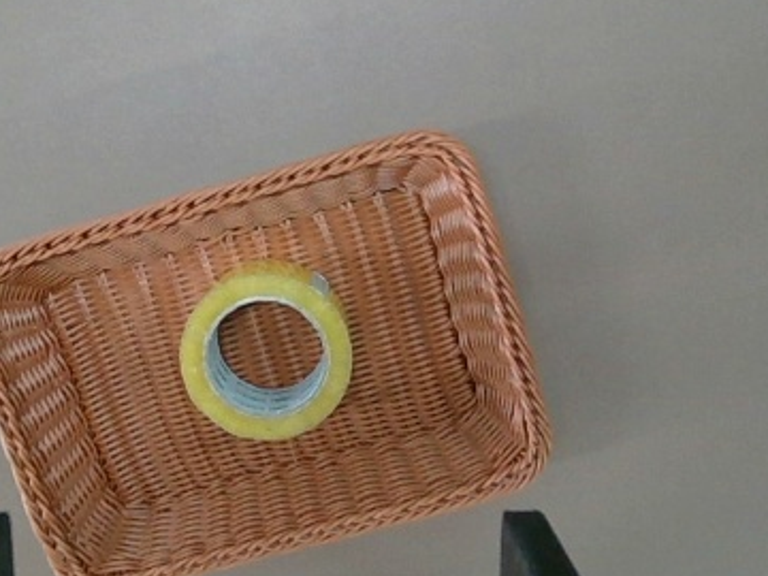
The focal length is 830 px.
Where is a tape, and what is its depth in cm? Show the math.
Pixel: (254, 412)
Opposite edges: (182, 349), (350, 349)
Size in the image = 350 − 182 = 168 px
Physical size ≈ 10.8 cm
Distance = focal length × physical size ÷ size in the image = 830 × 10.8 ÷ 168 = 53.4 cm
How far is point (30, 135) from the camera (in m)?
0.574
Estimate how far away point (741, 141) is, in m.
0.565
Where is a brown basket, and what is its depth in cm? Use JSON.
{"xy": [141, 496], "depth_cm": 60.0}
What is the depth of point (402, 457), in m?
0.573
